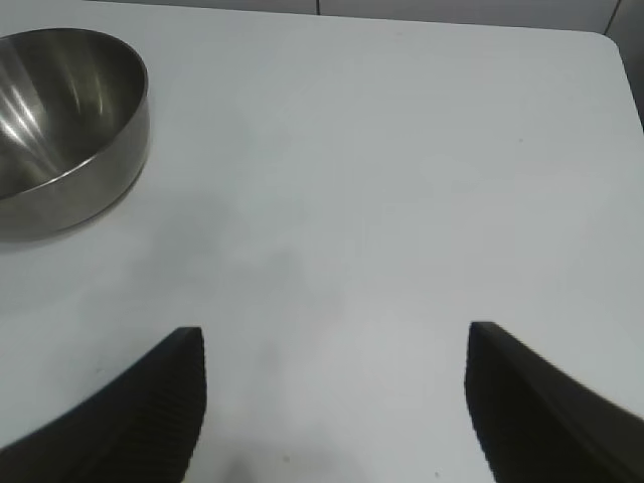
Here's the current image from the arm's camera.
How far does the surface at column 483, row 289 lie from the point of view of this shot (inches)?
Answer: Approximately 14.9 in.
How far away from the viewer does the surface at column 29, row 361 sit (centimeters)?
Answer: Approximately 33.9 cm.
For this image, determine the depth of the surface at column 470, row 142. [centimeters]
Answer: Approximately 49.1 cm.
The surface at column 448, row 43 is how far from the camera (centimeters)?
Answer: Approximately 61.1 cm.
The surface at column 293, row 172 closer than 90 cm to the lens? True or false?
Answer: True.
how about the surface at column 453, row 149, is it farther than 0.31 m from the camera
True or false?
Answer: True.
